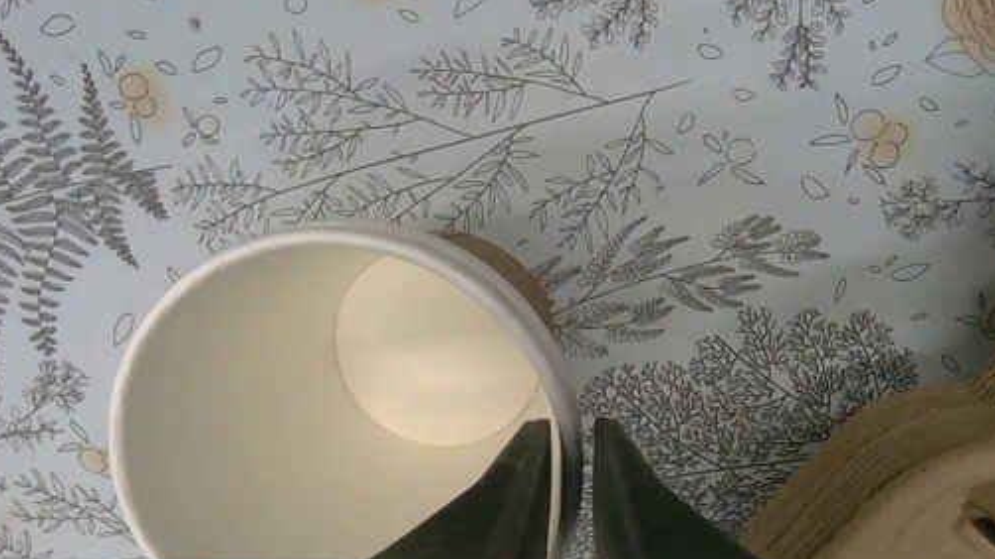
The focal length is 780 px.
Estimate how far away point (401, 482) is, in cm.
20.9
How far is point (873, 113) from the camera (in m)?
0.221
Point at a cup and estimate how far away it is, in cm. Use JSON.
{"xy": [324, 383], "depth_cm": 21.0}
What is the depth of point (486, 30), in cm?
22.1
